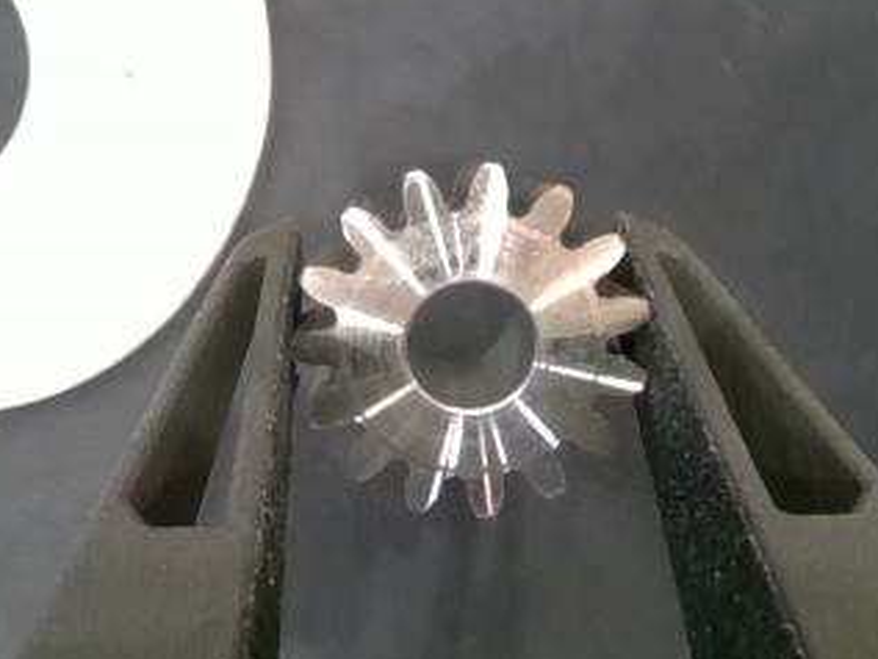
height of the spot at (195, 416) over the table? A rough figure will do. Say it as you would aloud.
Nine centimetres

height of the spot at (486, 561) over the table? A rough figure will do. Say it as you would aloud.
Zero centimetres

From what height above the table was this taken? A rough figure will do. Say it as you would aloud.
Eighteen centimetres

